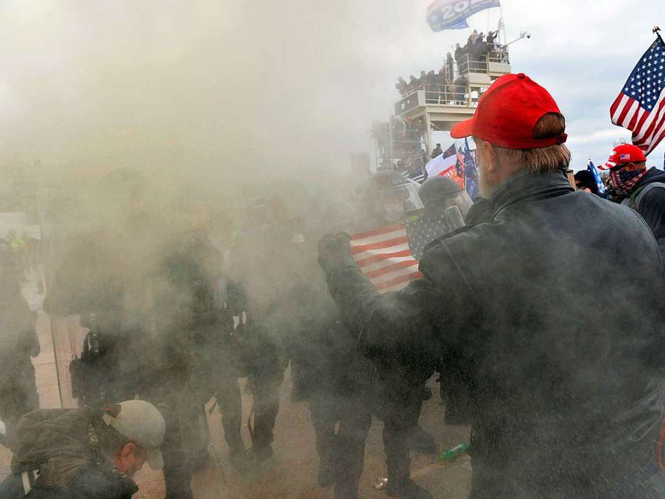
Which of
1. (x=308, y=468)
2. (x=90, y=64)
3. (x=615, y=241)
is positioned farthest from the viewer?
(x=308, y=468)

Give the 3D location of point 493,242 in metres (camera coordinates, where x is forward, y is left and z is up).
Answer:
(1.00, -0.36, 0.01)

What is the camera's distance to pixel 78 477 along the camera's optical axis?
4.49 ft

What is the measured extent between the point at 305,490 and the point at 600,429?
6.17 feet

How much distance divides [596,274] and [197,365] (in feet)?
6.16

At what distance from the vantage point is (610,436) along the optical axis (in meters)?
1.07

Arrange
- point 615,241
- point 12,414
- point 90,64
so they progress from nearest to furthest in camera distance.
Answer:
1. point 615,241
2. point 90,64
3. point 12,414

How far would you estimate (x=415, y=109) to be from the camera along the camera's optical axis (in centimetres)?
221

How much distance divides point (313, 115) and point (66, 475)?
1.48 meters

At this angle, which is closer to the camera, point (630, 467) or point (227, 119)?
point (630, 467)

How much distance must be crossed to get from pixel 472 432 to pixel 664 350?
1.78 ft

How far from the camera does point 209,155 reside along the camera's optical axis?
1646 millimetres

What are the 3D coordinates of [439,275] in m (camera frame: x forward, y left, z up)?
(1.00, -0.24, -0.06)

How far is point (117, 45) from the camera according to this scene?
139 centimetres

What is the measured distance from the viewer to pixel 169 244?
1.82m

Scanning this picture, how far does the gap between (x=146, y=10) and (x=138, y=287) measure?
106 cm

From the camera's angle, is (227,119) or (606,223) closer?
(606,223)

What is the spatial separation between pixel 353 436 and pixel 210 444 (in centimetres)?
87

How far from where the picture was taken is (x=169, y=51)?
1438mm

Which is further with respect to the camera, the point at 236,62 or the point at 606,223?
the point at 236,62

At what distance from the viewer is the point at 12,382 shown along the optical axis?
80.3 inches

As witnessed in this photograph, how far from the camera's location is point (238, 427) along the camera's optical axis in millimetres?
2680

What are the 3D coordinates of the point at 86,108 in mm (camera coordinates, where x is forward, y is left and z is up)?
(1439, 804, 458)
